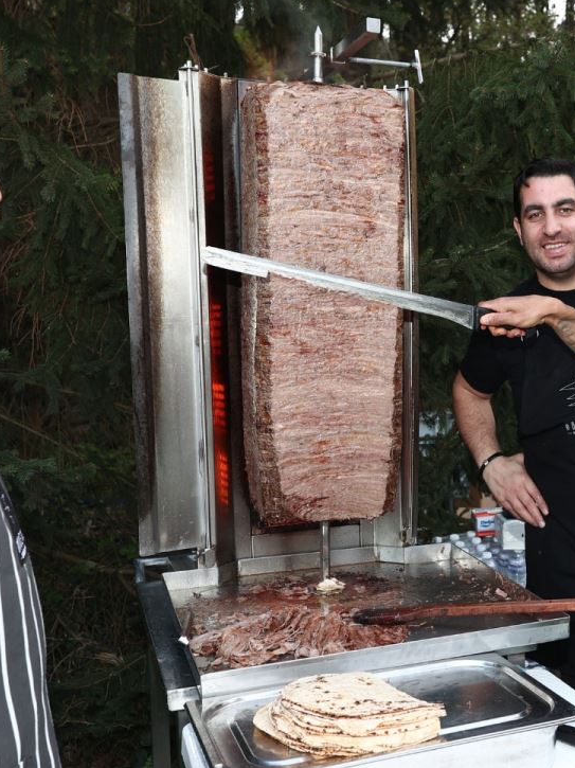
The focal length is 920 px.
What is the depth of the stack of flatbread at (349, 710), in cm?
180.2
